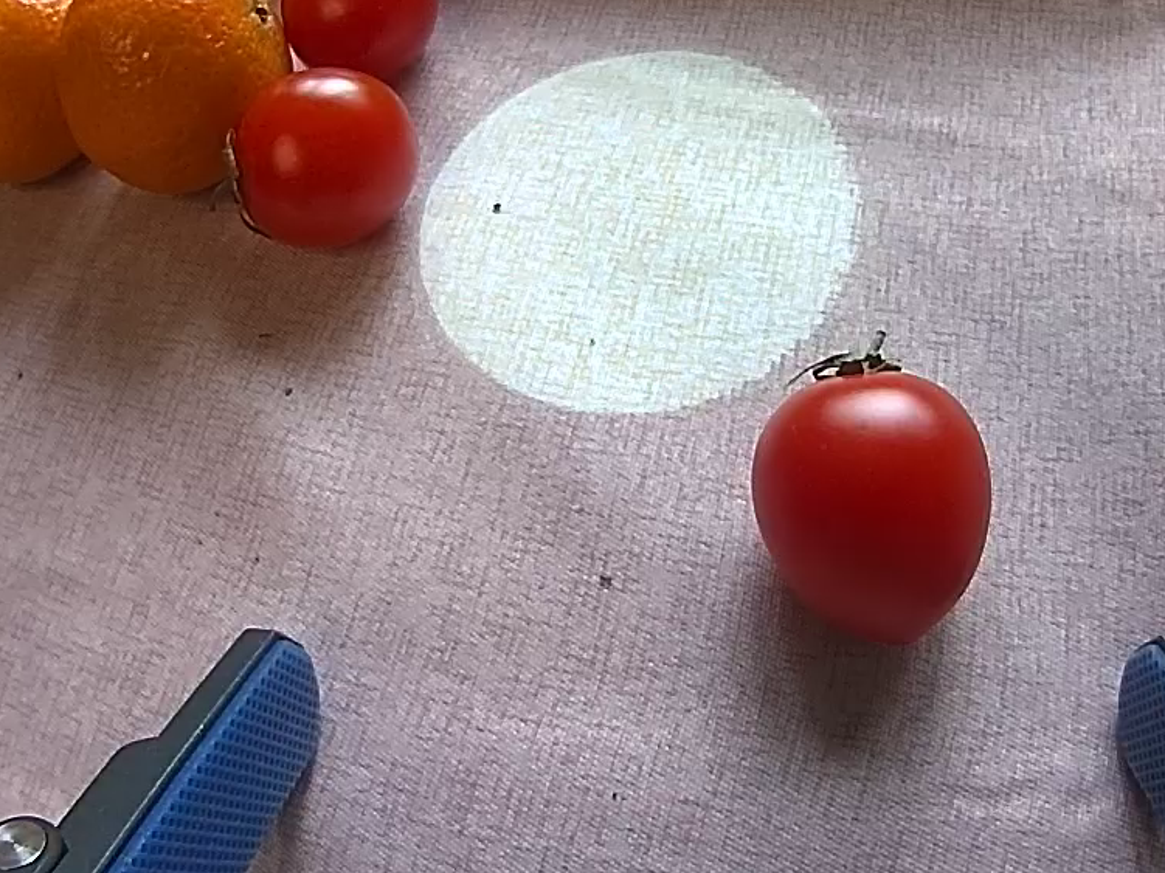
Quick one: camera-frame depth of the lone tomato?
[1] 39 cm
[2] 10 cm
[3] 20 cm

2

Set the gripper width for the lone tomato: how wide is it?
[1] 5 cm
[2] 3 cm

2

